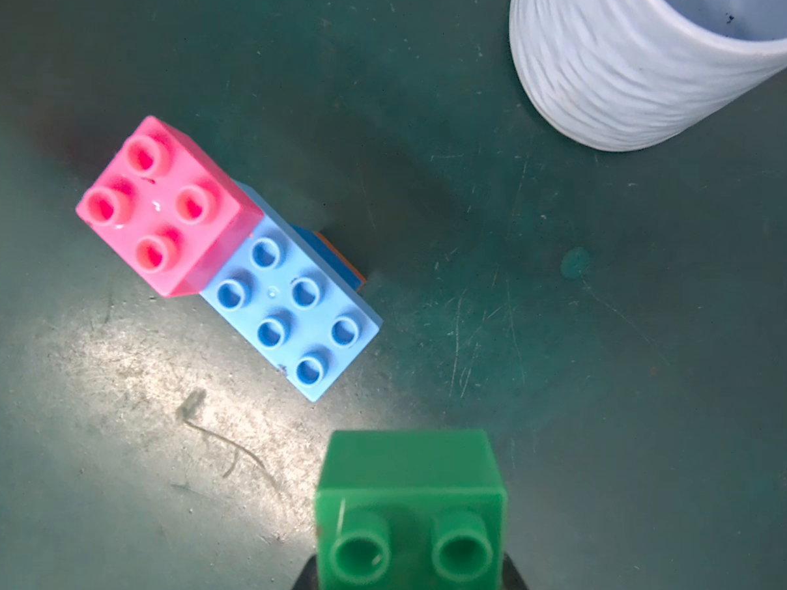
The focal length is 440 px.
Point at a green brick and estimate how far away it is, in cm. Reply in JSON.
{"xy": [410, 498], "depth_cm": 6.8}
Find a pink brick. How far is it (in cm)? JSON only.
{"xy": [172, 213], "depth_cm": 11.8}
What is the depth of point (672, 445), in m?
0.228
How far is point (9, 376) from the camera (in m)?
0.225
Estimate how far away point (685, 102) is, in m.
0.152
